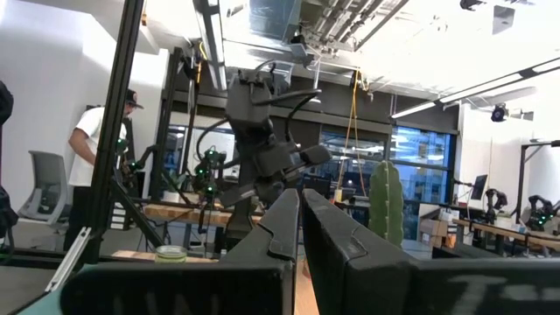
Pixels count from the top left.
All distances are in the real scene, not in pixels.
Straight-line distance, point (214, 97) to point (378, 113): 3002mm.
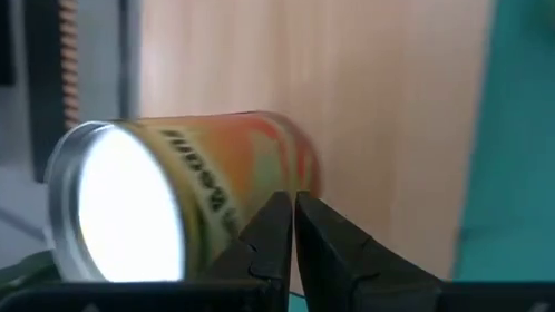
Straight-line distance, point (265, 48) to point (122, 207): 111mm.
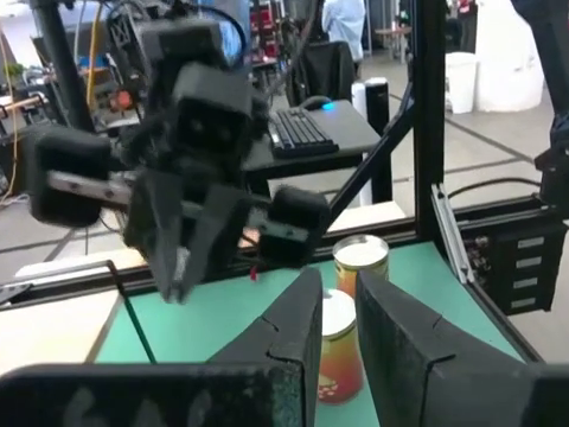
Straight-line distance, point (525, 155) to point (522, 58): 1412mm.
